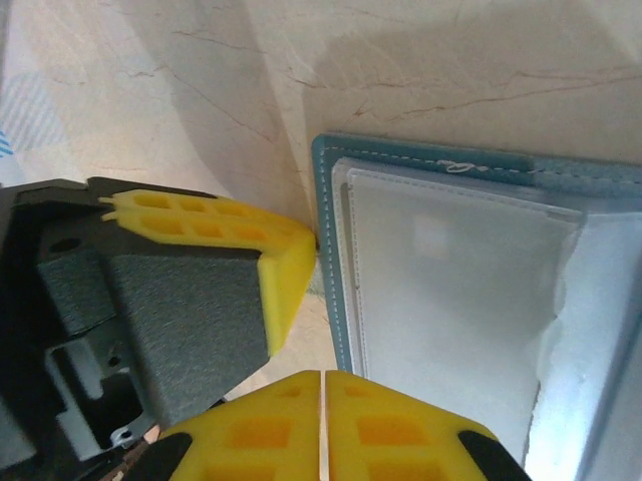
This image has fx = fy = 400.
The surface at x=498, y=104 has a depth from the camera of 7.8 cm.
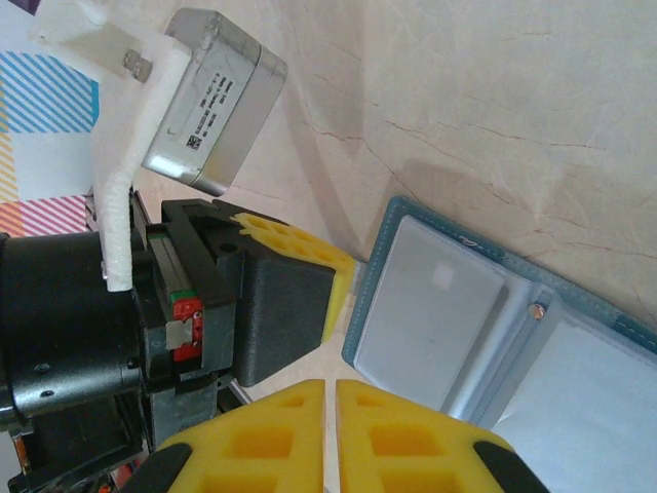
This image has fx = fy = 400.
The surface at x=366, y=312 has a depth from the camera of 21.3 cm.
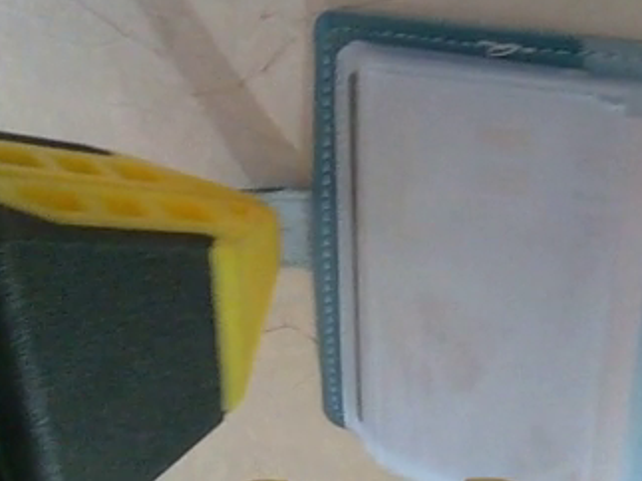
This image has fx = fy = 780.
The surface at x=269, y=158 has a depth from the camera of 19.0 cm.
